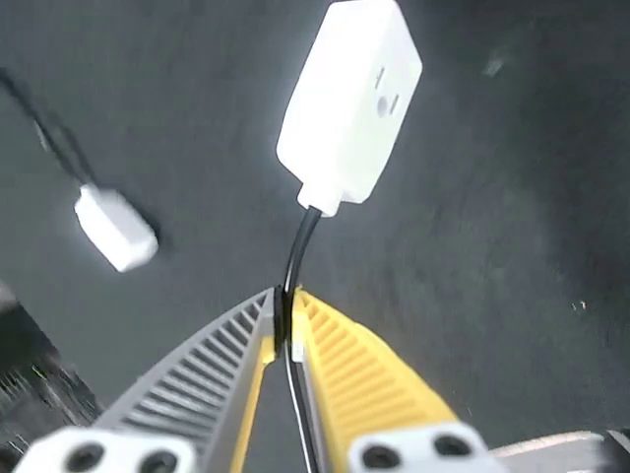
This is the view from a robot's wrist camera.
From the lens, point (530, 101) is about 8.6 inches away.
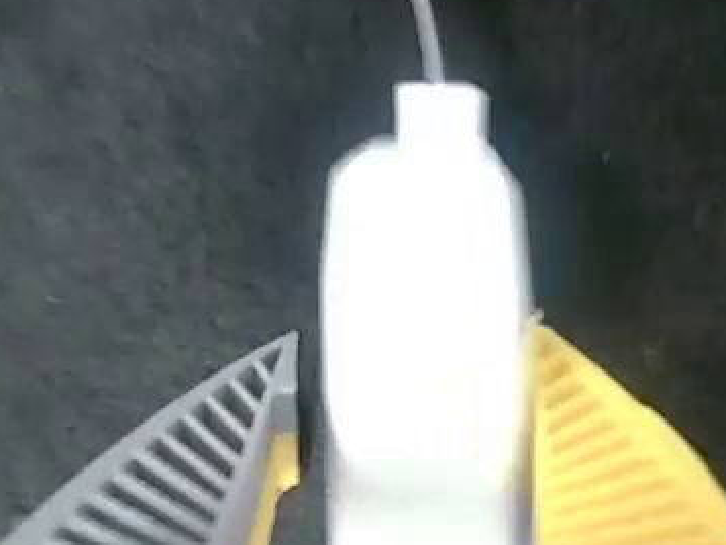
From the lens, point (188, 7) is about 4.6 inches away.
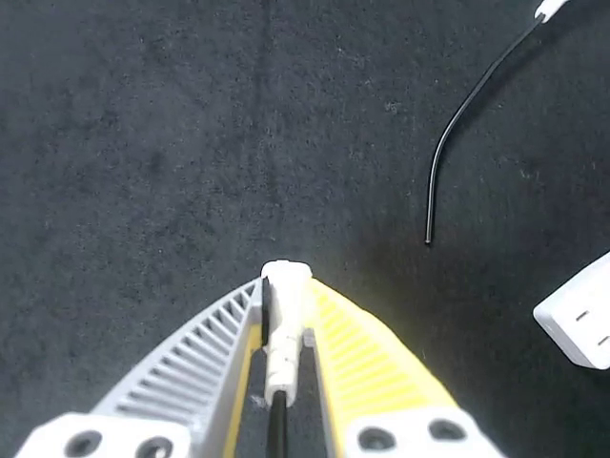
From the lens, the white plug at (286, 325) is about 5.0 inches away.
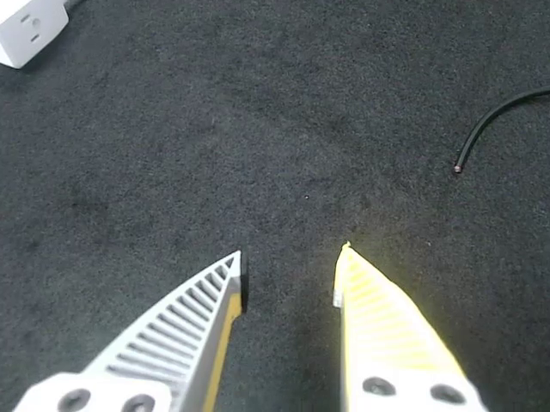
From the lens, point (180, 183) is about 7.4 inches away.
